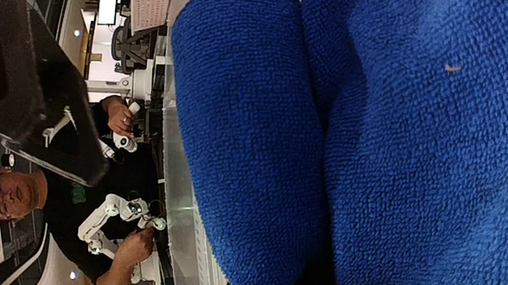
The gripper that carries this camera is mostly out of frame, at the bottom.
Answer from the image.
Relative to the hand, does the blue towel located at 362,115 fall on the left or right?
right
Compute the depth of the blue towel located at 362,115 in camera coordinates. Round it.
approximately 7 centimetres
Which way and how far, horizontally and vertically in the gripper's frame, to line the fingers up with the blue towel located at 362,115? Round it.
right: 2 centimetres; up: 6 centimetres
